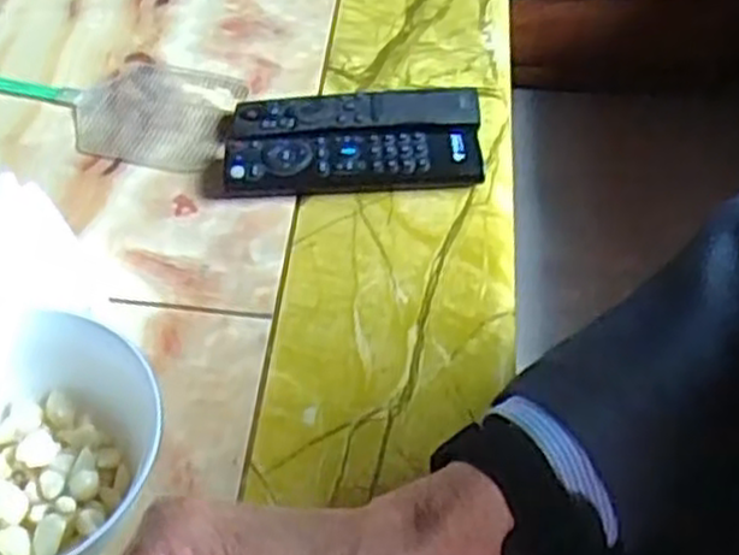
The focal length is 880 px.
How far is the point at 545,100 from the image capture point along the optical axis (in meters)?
1.422

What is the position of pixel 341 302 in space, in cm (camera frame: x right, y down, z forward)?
(-1.8, 1.5, 50.9)

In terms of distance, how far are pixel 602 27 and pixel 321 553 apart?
1210 millimetres

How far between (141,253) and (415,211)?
6.81 inches

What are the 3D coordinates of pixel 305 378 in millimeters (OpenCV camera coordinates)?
(-36, 55, 473)

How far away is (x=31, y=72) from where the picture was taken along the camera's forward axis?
0.656 m

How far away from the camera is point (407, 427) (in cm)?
46.0

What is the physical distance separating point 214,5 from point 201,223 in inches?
9.81

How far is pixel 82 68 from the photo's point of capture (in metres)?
0.669

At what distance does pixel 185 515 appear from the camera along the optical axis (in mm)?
250

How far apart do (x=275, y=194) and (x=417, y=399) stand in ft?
0.552

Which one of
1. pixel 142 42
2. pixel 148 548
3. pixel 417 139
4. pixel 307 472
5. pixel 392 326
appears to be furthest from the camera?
pixel 142 42

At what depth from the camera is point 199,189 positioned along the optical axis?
0.566 metres

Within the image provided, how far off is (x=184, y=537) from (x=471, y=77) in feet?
1.565

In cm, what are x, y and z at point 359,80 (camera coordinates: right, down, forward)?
(-1.0, -14.2, 64.6)

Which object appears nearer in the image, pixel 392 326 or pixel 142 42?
pixel 392 326

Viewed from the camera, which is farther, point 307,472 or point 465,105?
point 465,105

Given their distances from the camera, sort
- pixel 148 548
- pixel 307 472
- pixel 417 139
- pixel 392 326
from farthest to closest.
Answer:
pixel 417 139 → pixel 392 326 → pixel 307 472 → pixel 148 548

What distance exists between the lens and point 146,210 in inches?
22.04

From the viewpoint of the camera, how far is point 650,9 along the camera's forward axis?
1306 mm

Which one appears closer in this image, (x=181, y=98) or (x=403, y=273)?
(x=403, y=273)

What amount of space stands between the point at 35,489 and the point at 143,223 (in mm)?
215

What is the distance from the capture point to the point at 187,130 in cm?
60.2
